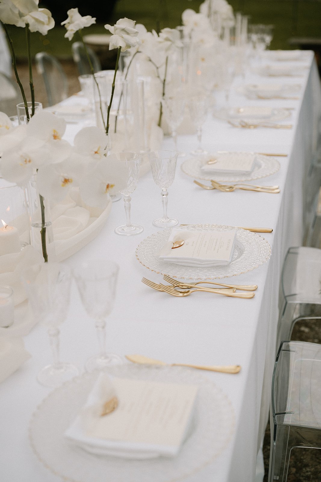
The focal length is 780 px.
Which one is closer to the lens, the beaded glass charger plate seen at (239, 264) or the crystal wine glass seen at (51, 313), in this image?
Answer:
the crystal wine glass
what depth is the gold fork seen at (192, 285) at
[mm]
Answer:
1634mm
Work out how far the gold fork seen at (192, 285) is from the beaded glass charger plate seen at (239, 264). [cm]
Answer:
11.4cm
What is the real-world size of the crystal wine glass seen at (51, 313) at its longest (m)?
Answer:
0.209m
